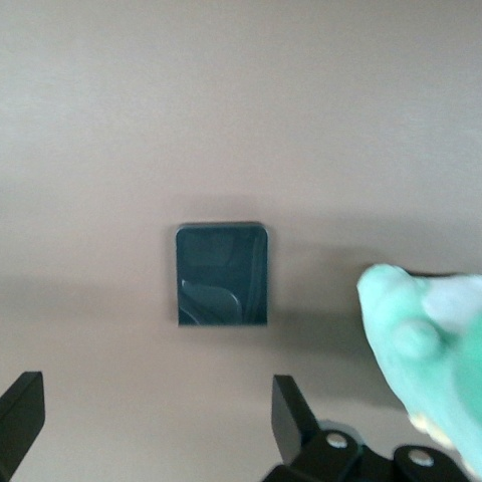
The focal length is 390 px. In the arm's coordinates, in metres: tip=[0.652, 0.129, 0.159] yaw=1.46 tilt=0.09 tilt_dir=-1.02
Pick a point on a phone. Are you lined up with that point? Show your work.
Phone: at (221, 273)
Going straight down, the gripper lands at: (186, 281)
Offset right in the picture ≈ 0.028 m
Offset up in the picture ≈ 0.007 m
Picture right, in the arm's axes = (cos(yaw), sin(yaw)) = (cos(1.46), sin(1.46)) = (0.111, 0.994)
Picture up, in the arm's axes = (-sin(yaw), cos(yaw)) = (-0.994, 0.111)
Move = offset right * picture right + offset up * picture up = 0.028 * (0.111, 0.994) + 0.007 * (-0.994, 0.111) = (-0.004, 0.029) m
Goal = tip + move = (0.652, 0.129) + (-0.004, 0.029) = (0.648, 0.158) m
Distance to move = sqrt((-0.004)^2 + 0.029^2) = 0.029 m
Lined up (within 0.02 m)? 0.029 >= 0.02, so no
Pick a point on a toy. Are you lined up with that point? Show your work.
Toy: at (446, 362)
Going straight down, the gripper lands at: (186, 281)
Offset right in the picture ≈ 0.150 m
Offset up in the picture ≈ -0.015 m
Picture right, in the arm's axes = (cos(yaw), sin(yaw)) = (cos(1.46), sin(1.46)) = (0.111, 0.994)
Picture up, in the arm's axes = (-sin(yaw), cos(yaw)) = (-0.994, 0.111)
Move = offset right * picture right + offset up * picture up = 0.150 * (0.111, 0.994) + (-0.015) * (-0.994, 0.111) = (0.032, 0.147) m
Goal = tip + move = (0.652, 0.129) + (0.032, 0.147) = (0.684, 0.276) m
Distance to move = sqrt(0.032^2 + 0.147^2) = 0.150 m
Lined up (within 0.02 m)? 0.150 >= 0.02, so no
